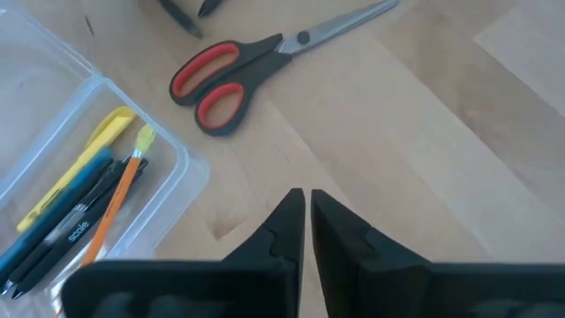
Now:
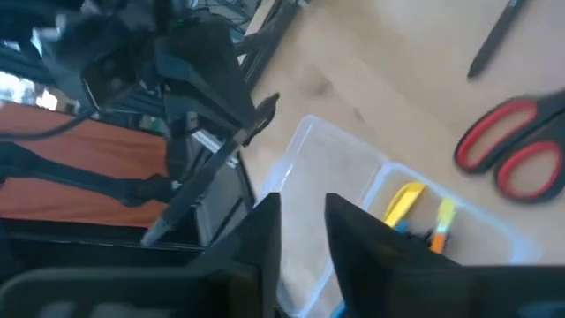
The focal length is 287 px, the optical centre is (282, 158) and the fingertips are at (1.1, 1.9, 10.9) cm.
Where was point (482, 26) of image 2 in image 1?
out of view
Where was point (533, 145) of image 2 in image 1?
[227, 85]
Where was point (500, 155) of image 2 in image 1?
[205, 91]
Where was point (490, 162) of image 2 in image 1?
[197, 97]
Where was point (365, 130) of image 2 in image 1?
[92, 43]
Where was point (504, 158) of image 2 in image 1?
[206, 94]
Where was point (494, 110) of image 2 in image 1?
[209, 49]
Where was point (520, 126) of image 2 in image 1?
[223, 67]
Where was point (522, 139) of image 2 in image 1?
[222, 77]
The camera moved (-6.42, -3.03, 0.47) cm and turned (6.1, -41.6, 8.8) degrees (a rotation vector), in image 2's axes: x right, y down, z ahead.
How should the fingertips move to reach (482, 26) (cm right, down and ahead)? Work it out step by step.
Match in image 1: out of view, so can't triangulate
Depth by eye ≈ 25.4 cm
Right of the camera ≈ 18.0 cm
Down from the camera ≈ -12.0 cm
Offset = (right, down, depth) − fingertips = (18.0, -12.0, 25.4) − (1.1, 1.9, 10.9) = (16.9, -13.9, 14.5) cm
Is that point where the fingertips would close? no
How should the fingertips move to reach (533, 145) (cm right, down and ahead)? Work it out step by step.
Match in image 1: (227, 85)
Lens distortion: small
With the camera's turn undone = (227, 85) rotated by (-6.1, 41.6, -8.8) degrees = (440, 103)
Parallax in x = 440 − 533 = -93 px
Pixels from centre = 440 − 282 = 158 px
Depth = (focal length × move right − pixels from centre × move ahead) ÷ parallax = (287 × (-6.42) − 158 × 0.47) ÷ (-93) = (-1842.54 − 74.26) ÷ (-93) = -1916.8 ÷ (-93) = 20.6 cm
Right of the camera ≈ 18.4 cm
Down from the camera ≈ -1.0 cm
Offset = (right, down, depth) − fingertips = (18.4, -1.0, 20.6) − (1.1, 1.9, 10.9) = (17.3, -2.9, 9.7) cm
Is that point where the fingertips would close? no
